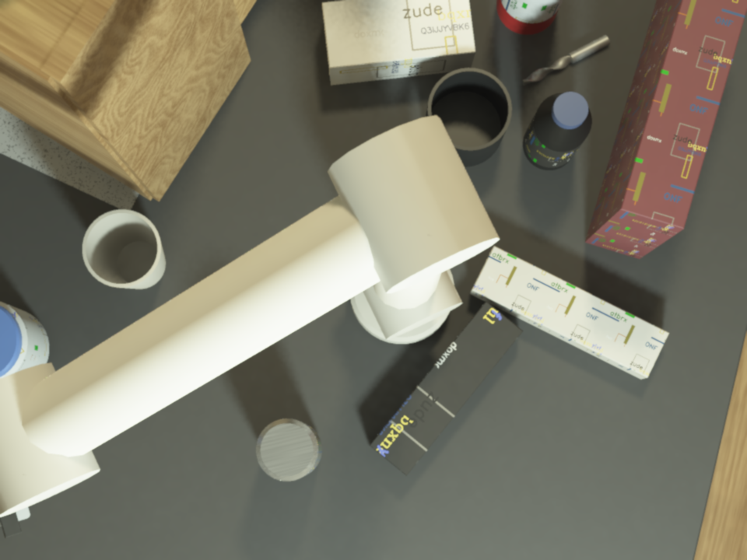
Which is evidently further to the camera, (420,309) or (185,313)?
(420,309)

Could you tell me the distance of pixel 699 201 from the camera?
1.429 meters

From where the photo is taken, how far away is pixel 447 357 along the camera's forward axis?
1.371 metres

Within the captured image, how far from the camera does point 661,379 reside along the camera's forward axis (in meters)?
1.409

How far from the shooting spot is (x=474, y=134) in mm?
1430

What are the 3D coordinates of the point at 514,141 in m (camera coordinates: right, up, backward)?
(0.136, 0.133, -1.434)

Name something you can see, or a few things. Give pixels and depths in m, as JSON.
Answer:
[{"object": "cup", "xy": [124, 250], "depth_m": 1.415}, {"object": "mug", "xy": [471, 112], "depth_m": 1.433}]

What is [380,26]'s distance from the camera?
137.7 centimetres

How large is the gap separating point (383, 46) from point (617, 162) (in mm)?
240

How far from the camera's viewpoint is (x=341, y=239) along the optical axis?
872mm

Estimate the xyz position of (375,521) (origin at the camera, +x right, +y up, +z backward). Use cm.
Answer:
(0.2, -22.6, -139.3)

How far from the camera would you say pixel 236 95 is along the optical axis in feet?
4.714

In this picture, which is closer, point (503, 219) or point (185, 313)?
point (185, 313)

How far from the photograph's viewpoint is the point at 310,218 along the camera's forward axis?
89.2cm

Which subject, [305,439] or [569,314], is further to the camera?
[569,314]

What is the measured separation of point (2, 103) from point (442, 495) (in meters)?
0.545

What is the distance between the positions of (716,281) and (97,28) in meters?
0.700

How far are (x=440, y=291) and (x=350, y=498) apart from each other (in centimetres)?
24.2
